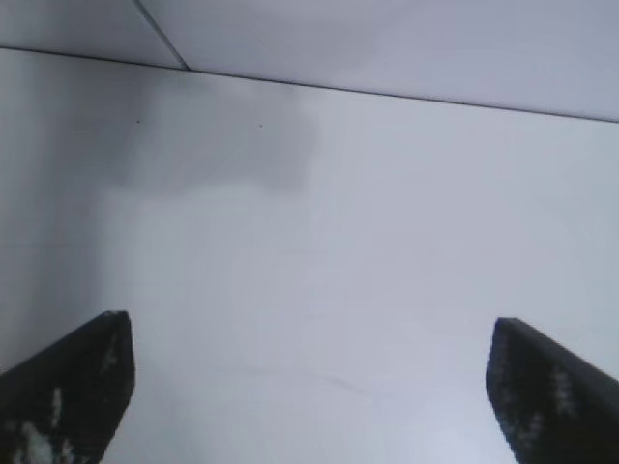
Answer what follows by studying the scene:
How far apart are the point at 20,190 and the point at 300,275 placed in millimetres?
175

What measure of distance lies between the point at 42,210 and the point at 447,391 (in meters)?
0.263

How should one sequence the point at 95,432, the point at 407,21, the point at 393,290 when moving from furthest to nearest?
the point at 393,290 > the point at 407,21 > the point at 95,432

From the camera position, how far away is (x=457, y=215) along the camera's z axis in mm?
300

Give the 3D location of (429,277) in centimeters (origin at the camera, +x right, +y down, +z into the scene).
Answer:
(7.0, 3.4, 29.7)

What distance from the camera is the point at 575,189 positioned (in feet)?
0.992

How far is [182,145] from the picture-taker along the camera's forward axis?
0.303m

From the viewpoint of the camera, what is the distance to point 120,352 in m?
0.113

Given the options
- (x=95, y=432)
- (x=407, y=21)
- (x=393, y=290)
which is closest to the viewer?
(x=95, y=432)

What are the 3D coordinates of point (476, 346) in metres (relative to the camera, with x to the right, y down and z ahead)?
(0.096, 0.074, 0.294)

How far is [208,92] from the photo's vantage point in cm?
30.6

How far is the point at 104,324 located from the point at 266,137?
0.687ft

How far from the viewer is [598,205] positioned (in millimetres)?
302

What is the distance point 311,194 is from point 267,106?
0.199 ft

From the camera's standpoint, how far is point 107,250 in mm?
298

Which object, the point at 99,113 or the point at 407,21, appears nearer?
the point at 407,21

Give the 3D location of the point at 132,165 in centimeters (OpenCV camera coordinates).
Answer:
(-11.0, -3.4, 30.3)

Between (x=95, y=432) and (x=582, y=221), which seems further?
(x=582, y=221)

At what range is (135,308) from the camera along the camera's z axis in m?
0.296

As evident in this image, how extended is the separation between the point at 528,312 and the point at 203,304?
193 mm

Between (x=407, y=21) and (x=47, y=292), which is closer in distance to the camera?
(x=407, y=21)

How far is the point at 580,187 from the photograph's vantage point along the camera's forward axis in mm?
303

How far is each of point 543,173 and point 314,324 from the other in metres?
0.165
